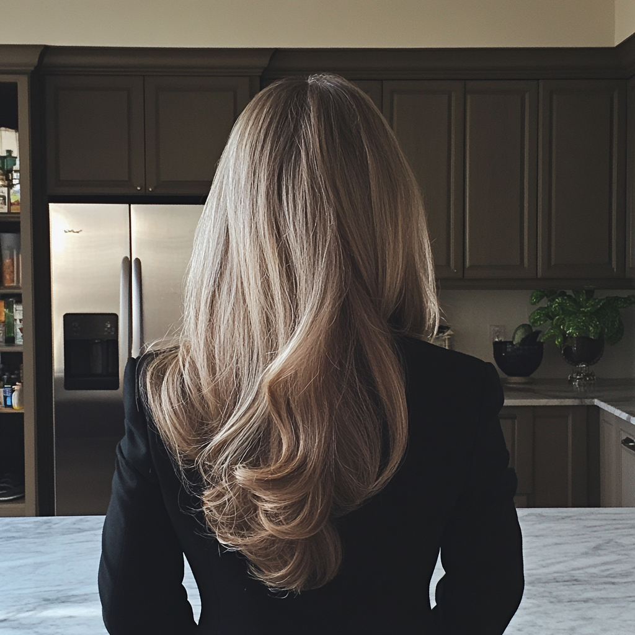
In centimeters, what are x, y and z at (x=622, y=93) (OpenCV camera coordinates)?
(146, -108, 318)

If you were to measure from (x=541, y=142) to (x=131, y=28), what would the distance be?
7.04 ft

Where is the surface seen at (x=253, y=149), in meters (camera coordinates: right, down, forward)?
(-0.07, -0.17, 0.68)

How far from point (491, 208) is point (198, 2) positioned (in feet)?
6.00

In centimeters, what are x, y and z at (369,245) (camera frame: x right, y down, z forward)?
(5, -7, 67)

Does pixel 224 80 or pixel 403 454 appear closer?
pixel 403 454

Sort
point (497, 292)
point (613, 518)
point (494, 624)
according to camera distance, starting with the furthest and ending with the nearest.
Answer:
point (497, 292) → point (613, 518) → point (494, 624)

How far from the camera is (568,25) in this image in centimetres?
342

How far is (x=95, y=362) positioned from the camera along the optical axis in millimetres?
3037

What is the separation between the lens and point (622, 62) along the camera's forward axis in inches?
124

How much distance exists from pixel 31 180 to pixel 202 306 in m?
2.72

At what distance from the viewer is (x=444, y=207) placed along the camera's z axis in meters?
3.22

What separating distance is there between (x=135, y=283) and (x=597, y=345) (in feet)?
7.33

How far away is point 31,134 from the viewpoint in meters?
3.00

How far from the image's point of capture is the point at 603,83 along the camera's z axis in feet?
10.4

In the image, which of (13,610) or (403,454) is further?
(13,610)

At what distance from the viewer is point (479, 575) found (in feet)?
2.40

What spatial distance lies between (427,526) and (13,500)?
9.52 feet

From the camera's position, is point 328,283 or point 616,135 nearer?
point 328,283

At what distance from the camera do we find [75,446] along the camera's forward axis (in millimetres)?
2994

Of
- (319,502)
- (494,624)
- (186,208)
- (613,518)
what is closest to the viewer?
(319,502)

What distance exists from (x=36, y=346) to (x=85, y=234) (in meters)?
0.57

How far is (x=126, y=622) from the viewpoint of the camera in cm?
71
